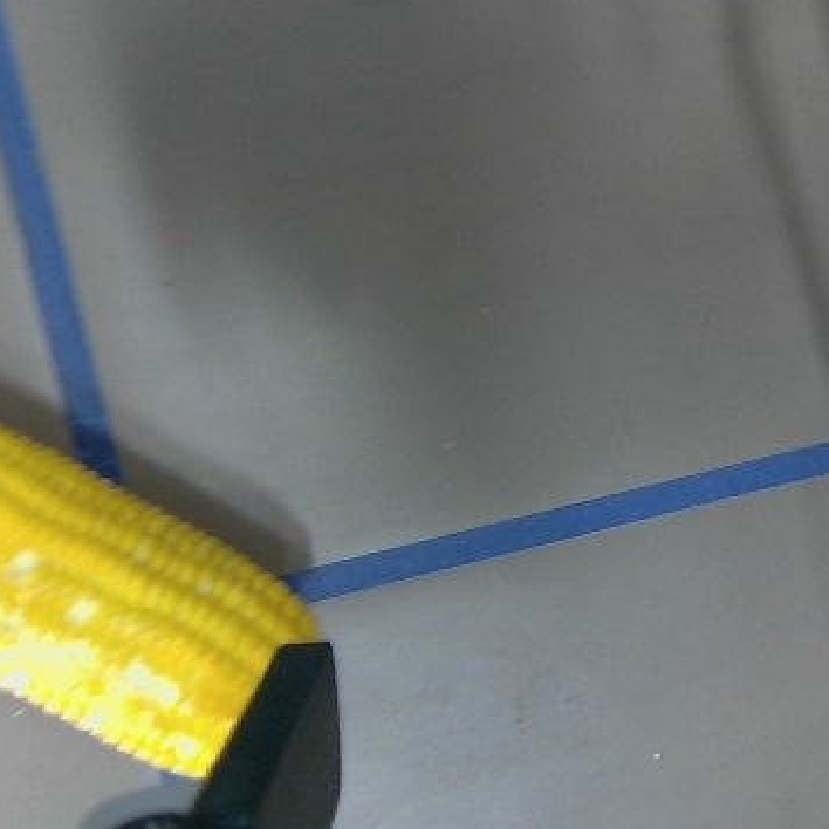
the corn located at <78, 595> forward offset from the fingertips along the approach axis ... 0.086 meters.
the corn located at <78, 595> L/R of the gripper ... Left.
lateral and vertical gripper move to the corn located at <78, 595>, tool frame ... 0.128 meters left / 0.027 meters down.
